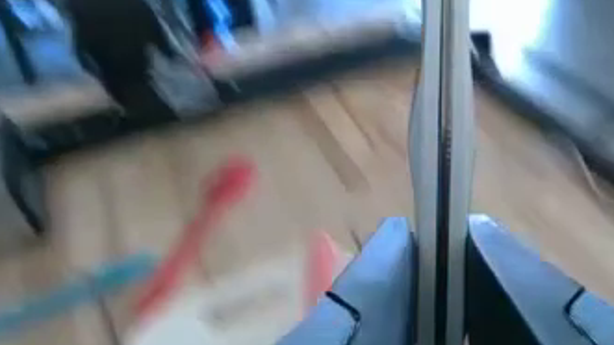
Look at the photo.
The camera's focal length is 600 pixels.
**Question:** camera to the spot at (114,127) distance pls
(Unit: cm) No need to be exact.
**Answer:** 69 centimetres

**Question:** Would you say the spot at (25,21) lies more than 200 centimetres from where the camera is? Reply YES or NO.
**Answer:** YES

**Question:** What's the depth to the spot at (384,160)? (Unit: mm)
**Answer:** 601 millimetres

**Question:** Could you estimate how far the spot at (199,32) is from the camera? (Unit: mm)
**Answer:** 2358 millimetres

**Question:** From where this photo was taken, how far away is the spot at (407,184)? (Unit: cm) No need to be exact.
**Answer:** 57 centimetres

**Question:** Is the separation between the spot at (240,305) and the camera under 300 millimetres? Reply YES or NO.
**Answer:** NO

